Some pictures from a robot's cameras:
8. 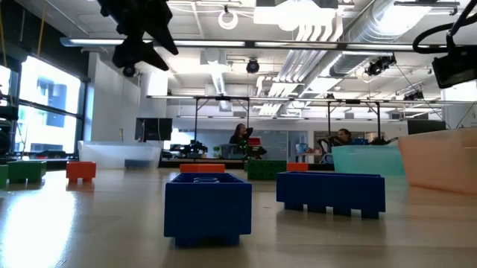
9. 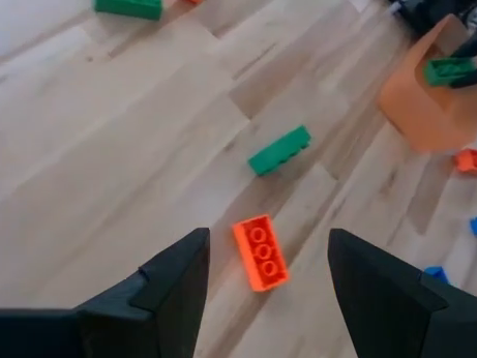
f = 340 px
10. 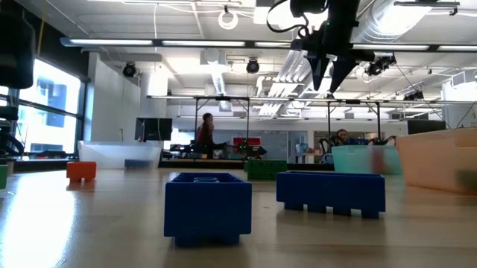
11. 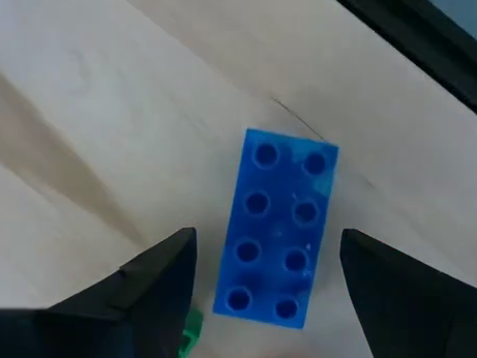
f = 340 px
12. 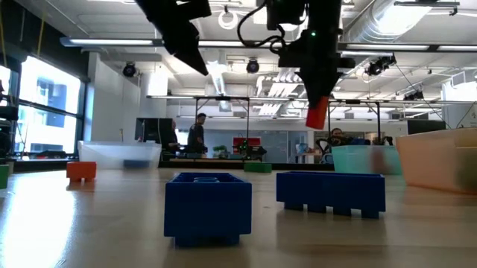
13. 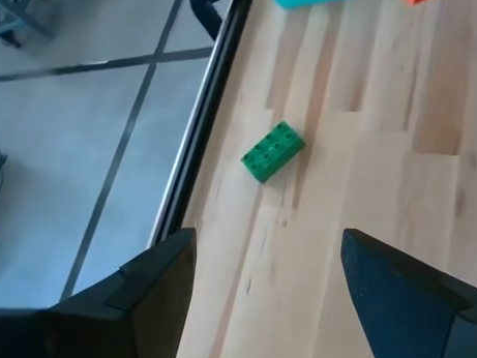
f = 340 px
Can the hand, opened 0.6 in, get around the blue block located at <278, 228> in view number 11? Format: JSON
{"estimate": false}
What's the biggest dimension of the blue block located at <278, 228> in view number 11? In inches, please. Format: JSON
{"estimate_in": 2.5}
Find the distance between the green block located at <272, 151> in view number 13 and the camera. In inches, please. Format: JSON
{"estimate_in": 14.2}
